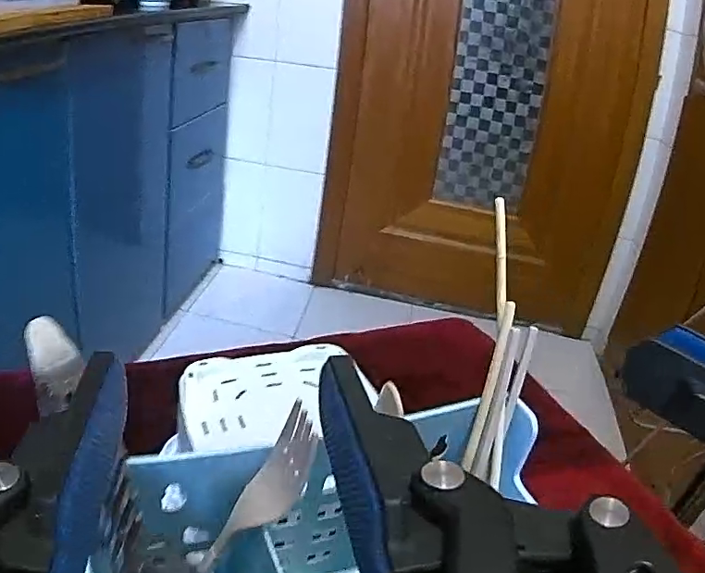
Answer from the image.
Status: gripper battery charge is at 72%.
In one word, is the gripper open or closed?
Open.
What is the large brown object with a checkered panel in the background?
It is a wooden door.
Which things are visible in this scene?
The scene contains a fork, chopsticks, a light blue utensil holder, a red cloth, blue cabinets, a wooden door and a gripper.
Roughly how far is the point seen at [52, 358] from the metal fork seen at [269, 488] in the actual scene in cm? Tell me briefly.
Approximately 9.6cm.
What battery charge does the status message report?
The reported battery charge is 72%.
